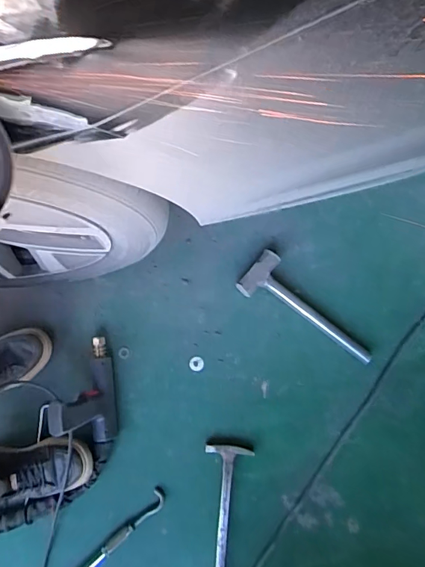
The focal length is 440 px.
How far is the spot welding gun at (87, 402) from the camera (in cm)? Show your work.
Opposite edges: (106, 342), (106, 438)
True size ≈ 18.7 cm
Size in pixels = 438 - 342 = 96 px
Distance from the camera = focal length * true size / size in pixels = 440 * 18.7 / 96 = 85.7 cm
